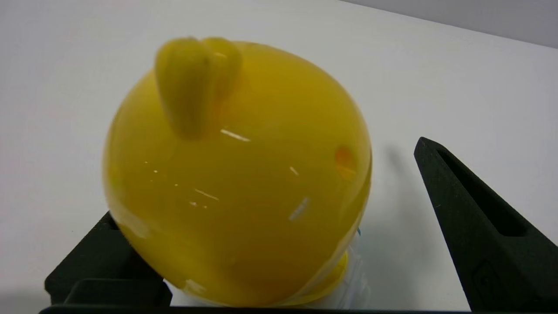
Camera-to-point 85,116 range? 19.7 centimeters.
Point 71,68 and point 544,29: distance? 35.4 centimeters.
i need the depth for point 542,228 14.9 centimeters.
